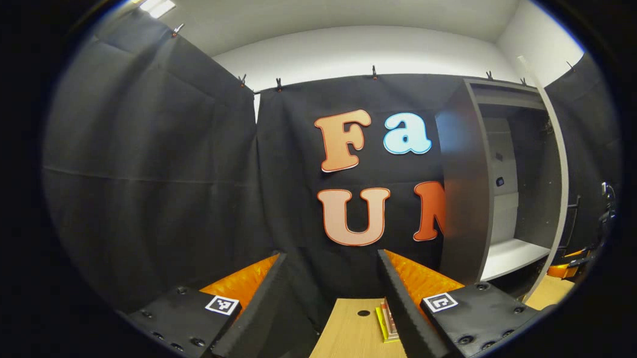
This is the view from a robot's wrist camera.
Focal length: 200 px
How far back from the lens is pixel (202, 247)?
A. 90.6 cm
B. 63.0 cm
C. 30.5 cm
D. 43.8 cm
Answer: B.
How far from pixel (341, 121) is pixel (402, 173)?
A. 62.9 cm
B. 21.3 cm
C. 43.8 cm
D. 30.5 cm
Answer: C.
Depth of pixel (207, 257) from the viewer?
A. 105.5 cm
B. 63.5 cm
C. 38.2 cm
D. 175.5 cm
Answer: B.
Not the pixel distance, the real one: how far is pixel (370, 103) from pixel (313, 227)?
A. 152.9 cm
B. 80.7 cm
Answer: B.
